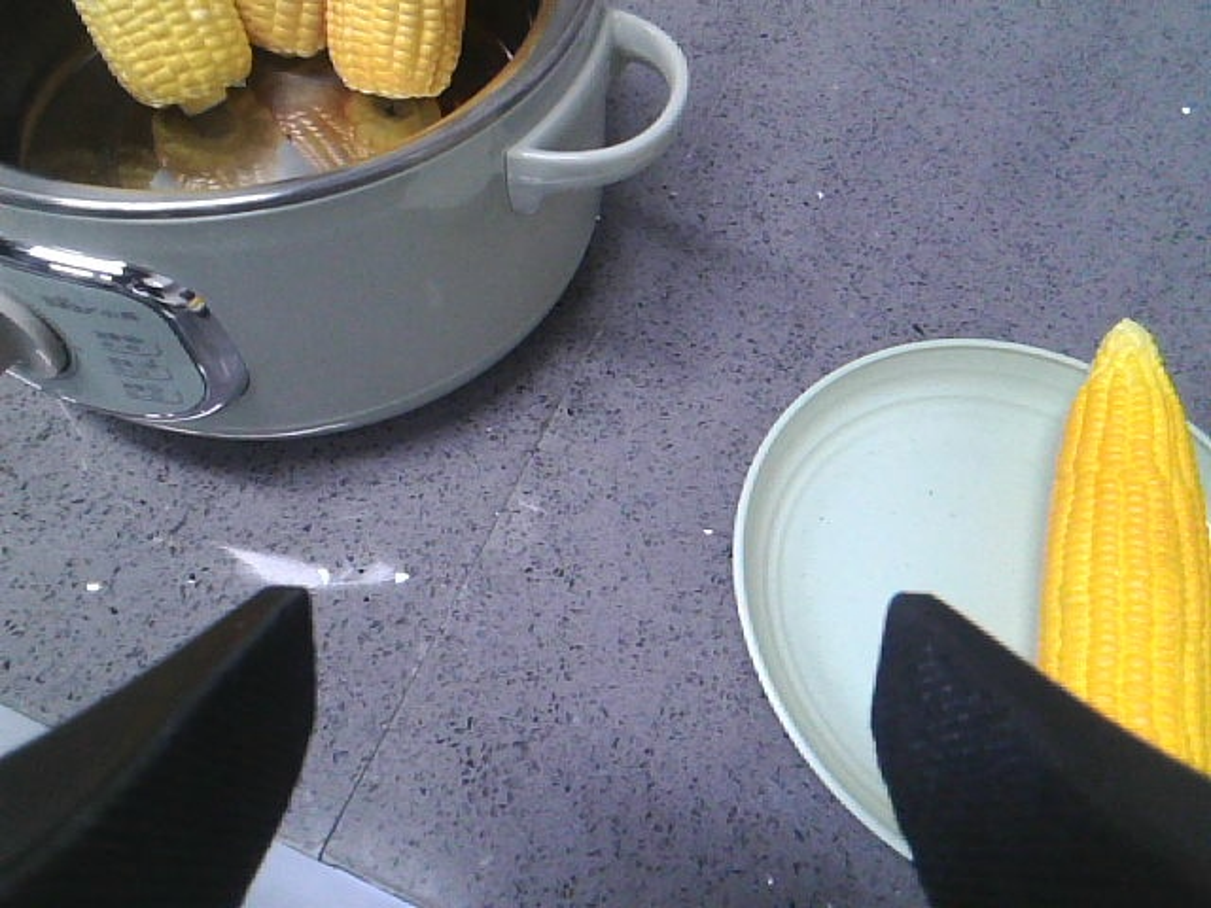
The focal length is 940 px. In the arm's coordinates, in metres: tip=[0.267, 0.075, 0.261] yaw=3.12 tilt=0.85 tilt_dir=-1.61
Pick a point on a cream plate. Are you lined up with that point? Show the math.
Cream plate: at (901, 477)
Where the gripper would land if lowered vertically: (581, 812)
Gap right in the image ≈ 0.118 m
Gap up in the image ≈ 0.120 m
Image right, in the arm's axes = (cos(yaw), sin(yaw)) = (cos(3.12), sin(3.12)) = (-1.000, 0.022)
Image up, in the arm's axes = (-sin(yaw), cos(yaw)) = (-0.022, -1.000)
Move = gap right · image right + gap up · image up = 0.118 · (-1.000, 0.022) + 0.120 · (-0.022, -1.000) = (-0.121, -0.117) m
Target = tip + move = (0.267, 0.075) + (-0.121, -0.117) = (0.146, -0.042) m
Length of the move = √((-0.121)² + (-0.117)²) = 0.168 m
Lined up (within 0.02 m)? 0.168 ≥ 0.02, so no
